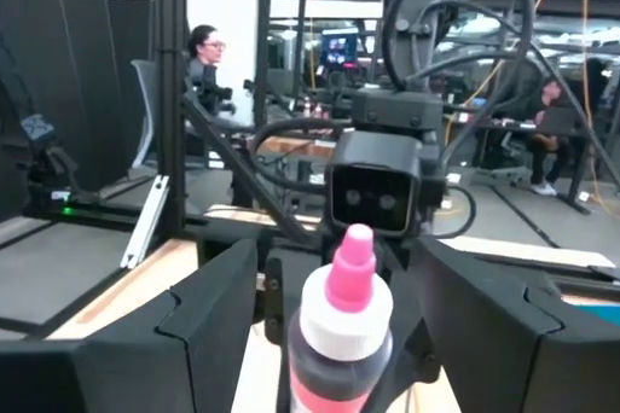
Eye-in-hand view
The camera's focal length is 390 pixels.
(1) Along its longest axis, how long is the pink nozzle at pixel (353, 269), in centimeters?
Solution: 2.5
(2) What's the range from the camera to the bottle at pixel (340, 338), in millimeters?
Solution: 108
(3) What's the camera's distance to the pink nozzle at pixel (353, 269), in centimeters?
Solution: 10.5
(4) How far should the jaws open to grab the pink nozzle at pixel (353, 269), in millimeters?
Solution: 11
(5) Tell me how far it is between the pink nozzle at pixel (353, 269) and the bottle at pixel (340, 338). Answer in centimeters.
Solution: 2.0
